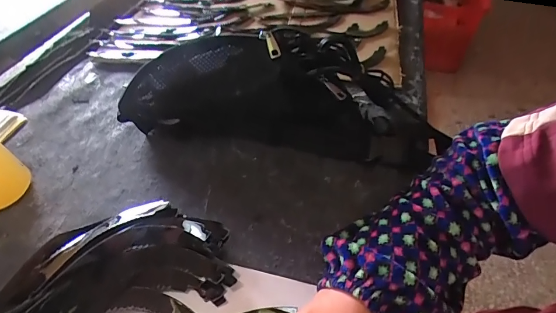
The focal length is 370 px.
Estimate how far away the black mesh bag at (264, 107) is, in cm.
43.8
